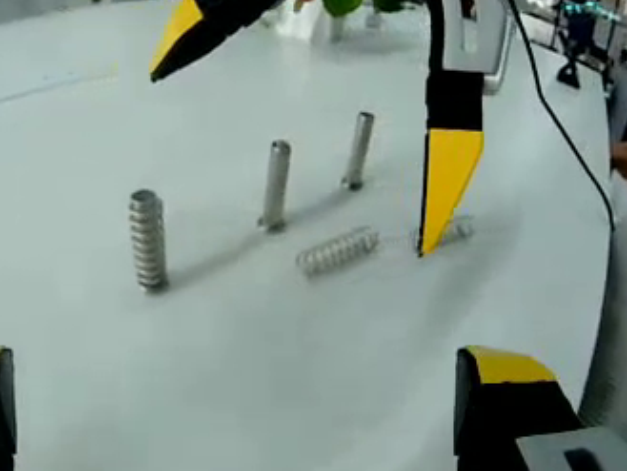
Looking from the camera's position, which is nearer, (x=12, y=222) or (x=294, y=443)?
(x=294, y=443)

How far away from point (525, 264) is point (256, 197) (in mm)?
203

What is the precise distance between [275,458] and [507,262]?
205 mm

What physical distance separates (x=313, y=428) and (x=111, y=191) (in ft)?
0.67

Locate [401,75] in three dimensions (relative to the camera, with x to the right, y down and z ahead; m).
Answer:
(0.145, -0.240, 0.583)

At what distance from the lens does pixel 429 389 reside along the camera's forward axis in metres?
0.18

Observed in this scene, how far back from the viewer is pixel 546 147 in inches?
18.06

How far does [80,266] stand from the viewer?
199mm

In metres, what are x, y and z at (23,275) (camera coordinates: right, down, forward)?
(-0.158, 0.028, 0.182)

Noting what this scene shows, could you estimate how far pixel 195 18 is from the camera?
6.49 inches

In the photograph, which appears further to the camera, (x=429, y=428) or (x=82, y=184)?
(x=82, y=184)

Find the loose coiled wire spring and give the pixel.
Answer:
(338,252)

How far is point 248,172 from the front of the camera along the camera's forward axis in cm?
30.0

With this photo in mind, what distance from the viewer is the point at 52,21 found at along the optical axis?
0.68m

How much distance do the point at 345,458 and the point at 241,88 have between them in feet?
1.32

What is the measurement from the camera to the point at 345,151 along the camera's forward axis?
0.35 meters

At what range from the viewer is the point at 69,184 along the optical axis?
25.2cm

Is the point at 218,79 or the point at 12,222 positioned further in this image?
the point at 218,79
